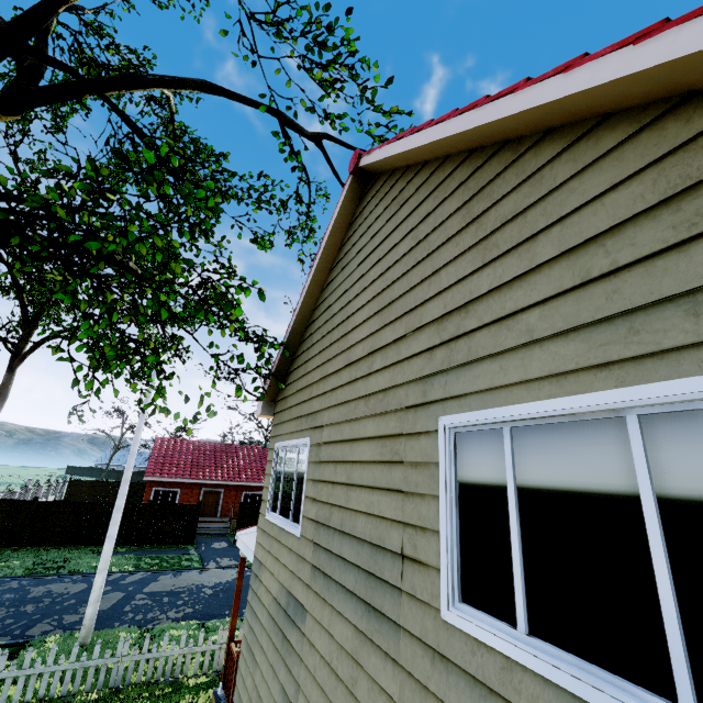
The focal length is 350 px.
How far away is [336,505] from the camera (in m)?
4.23

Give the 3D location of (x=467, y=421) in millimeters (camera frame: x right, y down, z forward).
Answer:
(863, 520, 2619)

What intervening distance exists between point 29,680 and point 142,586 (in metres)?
7.70

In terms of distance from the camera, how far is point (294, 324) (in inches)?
269

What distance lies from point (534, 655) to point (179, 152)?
11.2 metres

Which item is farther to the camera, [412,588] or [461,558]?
[412,588]

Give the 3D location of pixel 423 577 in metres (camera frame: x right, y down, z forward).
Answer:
(0.55, 1.74, 2.70)

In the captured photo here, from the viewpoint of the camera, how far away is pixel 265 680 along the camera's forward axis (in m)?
5.09

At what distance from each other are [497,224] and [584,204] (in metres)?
0.69

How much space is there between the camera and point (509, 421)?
2.32 metres

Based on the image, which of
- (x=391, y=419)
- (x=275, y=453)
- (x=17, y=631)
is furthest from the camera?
(x=17, y=631)

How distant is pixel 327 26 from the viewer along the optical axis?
17.3 feet

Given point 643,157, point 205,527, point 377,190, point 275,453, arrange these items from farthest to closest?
point 205,527 → point 275,453 → point 377,190 → point 643,157

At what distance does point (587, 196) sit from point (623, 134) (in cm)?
34

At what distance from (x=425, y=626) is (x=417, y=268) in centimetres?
309

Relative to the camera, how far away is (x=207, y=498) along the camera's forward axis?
29.4m

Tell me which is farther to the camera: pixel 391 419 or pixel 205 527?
pixel 205 527

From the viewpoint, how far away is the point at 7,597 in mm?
13164

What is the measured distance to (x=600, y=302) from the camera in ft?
6.35

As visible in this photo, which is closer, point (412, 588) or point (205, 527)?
point (412, 588)

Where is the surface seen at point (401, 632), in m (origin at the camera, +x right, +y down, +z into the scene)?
(0.40, 2.23, 2.80)

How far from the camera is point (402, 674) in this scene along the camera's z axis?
2689 mm

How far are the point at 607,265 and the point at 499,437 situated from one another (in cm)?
123
